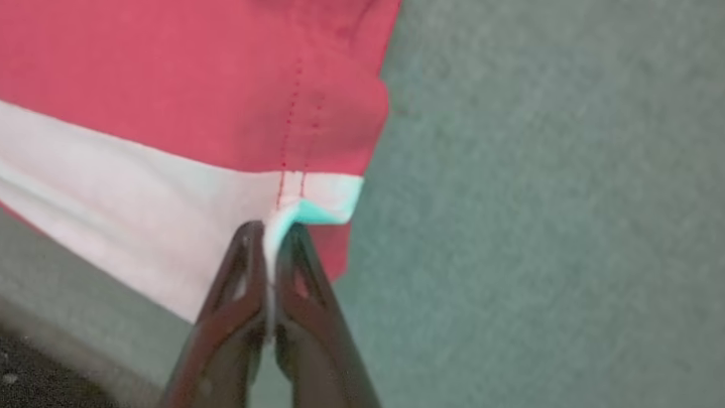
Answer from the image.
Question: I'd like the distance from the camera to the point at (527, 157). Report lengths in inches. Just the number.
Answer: 6.2

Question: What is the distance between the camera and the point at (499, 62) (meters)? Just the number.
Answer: 0.148

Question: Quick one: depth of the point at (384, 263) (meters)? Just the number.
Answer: 0.159

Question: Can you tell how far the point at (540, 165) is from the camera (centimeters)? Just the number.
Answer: 15.8

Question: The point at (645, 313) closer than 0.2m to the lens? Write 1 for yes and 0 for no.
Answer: 1

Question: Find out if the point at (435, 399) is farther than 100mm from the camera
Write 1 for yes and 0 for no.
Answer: 1

